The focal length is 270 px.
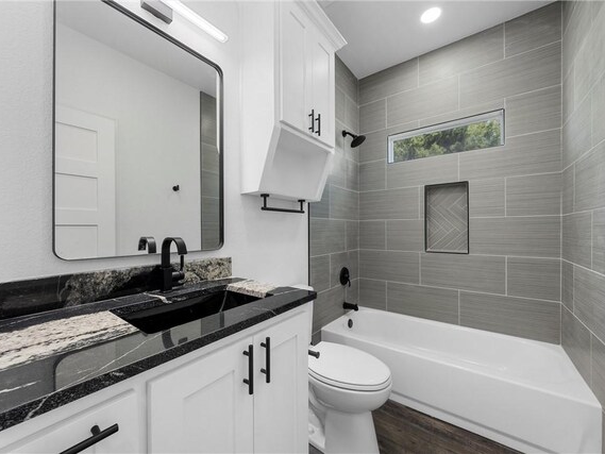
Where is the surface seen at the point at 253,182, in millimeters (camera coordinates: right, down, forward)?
(-276, -251, 1516)

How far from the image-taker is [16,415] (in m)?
0.41

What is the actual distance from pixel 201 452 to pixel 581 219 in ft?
7.13

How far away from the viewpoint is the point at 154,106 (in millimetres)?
1227

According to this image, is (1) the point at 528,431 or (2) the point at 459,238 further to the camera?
(2) the point at 459,238

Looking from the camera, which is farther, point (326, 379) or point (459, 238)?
point (459, 238)

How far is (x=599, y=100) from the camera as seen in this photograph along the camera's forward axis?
4.43 feet

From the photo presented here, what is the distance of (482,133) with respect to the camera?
2.26 metres

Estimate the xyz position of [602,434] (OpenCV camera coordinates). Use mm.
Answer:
(1453, 1006, 1327)

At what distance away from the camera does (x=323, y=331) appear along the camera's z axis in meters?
2.27

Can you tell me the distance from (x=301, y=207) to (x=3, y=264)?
1.48 m

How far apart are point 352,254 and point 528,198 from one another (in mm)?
1479

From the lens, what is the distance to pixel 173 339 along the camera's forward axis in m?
0.69

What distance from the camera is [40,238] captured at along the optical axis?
0.90 m

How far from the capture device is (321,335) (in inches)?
89.4

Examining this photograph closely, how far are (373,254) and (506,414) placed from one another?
59.5 inches

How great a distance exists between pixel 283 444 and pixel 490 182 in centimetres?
230

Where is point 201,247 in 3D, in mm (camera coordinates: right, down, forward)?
(-520, 104, 1383)

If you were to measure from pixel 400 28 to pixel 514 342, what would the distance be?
259cm

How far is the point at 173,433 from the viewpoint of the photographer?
66 centimetres

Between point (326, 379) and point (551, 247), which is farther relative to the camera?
point (551, 247)

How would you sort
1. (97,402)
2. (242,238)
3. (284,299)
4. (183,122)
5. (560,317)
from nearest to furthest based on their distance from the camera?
(97,402), (284,299), (183,122), (242,238), (560,317)

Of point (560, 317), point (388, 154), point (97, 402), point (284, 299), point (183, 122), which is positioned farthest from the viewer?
point (388, 154)
